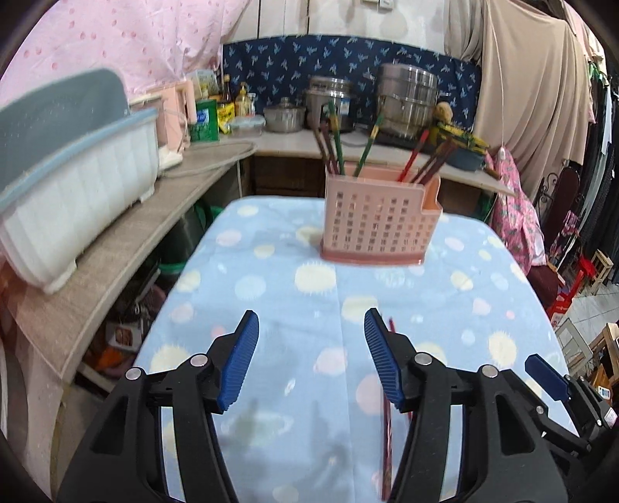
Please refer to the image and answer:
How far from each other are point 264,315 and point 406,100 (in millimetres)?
912

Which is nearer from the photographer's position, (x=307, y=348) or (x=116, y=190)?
(x=307, y=348)

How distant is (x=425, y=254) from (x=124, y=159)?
568 millimetres

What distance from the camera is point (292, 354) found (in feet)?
0.849

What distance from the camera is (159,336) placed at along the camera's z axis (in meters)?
0.256

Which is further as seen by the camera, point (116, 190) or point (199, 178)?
point (199, 178)

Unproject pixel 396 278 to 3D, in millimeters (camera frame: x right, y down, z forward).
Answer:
(137, 43, 359)

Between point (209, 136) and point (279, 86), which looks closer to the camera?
point (209, 136)

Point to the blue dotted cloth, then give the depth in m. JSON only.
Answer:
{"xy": [294, 406], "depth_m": 0.210}

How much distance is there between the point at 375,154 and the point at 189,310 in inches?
29.52

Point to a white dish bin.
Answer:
(74,197)

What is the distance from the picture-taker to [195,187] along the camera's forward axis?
17.59 inches

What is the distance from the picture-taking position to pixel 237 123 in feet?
2.721

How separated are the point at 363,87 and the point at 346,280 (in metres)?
1.142

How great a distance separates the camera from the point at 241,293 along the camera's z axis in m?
0.325

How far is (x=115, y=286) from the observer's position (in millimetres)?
235

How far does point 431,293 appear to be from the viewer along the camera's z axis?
1.089 feet

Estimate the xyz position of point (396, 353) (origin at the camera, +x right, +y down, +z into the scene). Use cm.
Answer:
(3.2, 3.9, 7.9)

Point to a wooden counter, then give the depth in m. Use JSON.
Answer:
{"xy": [116, 248], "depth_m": 0.288}

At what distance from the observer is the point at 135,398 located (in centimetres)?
4.8
